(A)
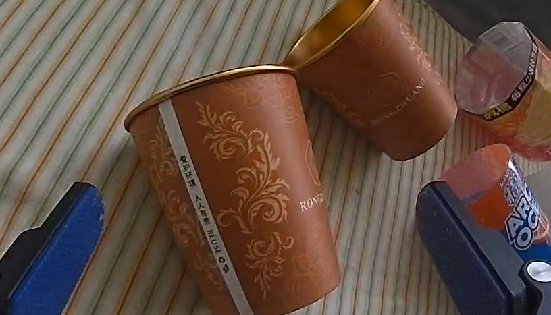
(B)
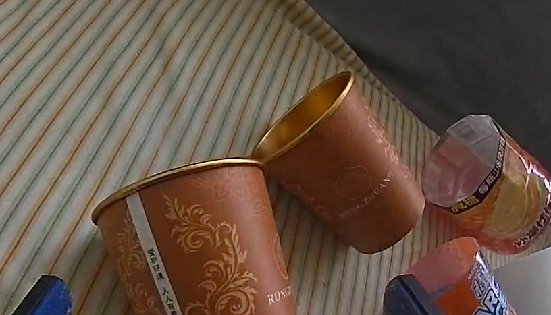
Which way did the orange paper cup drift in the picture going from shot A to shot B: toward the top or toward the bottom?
toward the bottom
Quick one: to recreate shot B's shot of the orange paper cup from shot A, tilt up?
yes
